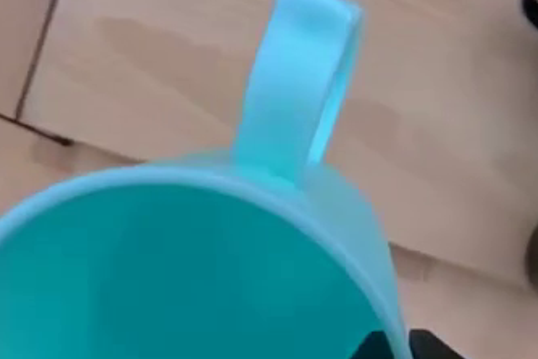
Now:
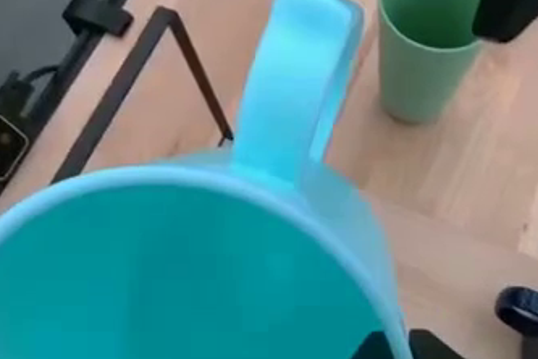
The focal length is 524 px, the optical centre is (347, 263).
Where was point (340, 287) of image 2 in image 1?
moved
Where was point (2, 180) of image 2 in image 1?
out of view
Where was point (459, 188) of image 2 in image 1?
out of view
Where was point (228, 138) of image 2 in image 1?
out of view
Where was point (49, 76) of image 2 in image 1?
out of view
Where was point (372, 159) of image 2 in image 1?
out of view
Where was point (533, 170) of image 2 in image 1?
out of view
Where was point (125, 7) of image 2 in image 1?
out of view
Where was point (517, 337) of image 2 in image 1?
out of view
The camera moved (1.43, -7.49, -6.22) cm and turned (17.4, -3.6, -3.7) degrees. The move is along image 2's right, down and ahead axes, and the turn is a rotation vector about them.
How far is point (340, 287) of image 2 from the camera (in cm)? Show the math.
Same point in image 1: it moved, so can't triangulate
Depth by eye ≈ 13.5 cm
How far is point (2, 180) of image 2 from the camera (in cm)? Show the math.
Same point in image 1: out of view, so can't triangulate
Depth by eye ≈ 42.9 cm
